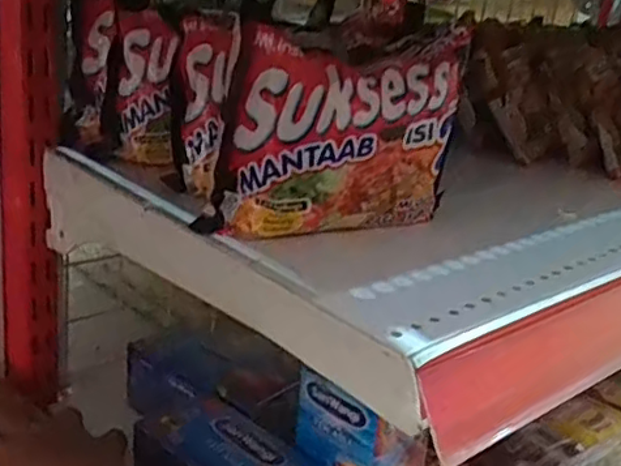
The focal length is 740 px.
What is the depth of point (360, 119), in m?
0.37
